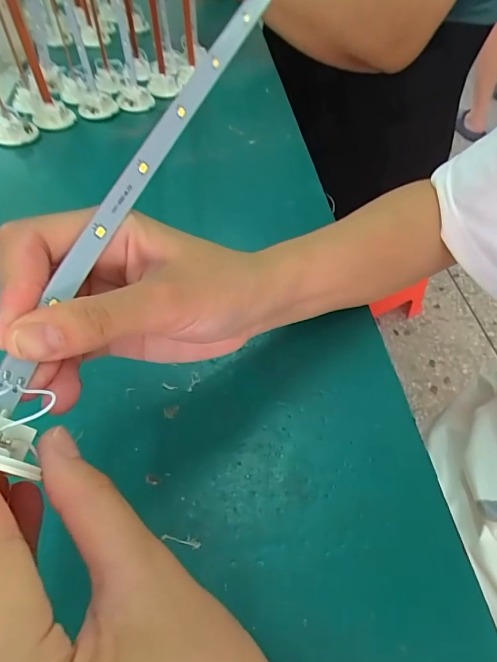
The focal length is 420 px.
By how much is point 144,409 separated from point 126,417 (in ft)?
0.035

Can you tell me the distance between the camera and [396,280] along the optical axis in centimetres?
27.3

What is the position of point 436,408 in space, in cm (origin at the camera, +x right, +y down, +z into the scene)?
(49.8, 20.6, 105.6)

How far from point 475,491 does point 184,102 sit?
31.5cm

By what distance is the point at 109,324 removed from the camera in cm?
14.9

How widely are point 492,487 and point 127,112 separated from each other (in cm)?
50.3

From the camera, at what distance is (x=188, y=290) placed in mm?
165

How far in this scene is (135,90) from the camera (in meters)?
0.468

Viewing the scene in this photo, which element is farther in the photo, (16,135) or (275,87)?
(275,87)

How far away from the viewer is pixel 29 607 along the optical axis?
94 millimetres

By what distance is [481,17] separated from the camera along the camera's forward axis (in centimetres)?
61.3

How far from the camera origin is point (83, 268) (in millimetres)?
160

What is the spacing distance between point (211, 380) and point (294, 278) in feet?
0.273

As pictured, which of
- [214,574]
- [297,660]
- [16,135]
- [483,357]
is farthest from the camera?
[483,357]

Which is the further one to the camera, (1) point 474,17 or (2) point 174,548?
(1) point 474,17

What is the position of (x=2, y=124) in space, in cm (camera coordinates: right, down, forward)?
(-22.8, -19.3, 41.4)

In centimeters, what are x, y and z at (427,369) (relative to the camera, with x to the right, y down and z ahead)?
(51.0, 11.0, 113.9)

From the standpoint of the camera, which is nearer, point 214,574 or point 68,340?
point 68,340

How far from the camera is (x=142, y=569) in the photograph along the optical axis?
0.373 ft

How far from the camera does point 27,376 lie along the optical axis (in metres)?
0.140

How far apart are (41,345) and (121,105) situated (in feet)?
1.393

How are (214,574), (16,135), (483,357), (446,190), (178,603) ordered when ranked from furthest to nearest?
(483,357)
(16,135)
(446,190)
(214,574)
(178,603)

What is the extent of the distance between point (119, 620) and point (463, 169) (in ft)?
0.951
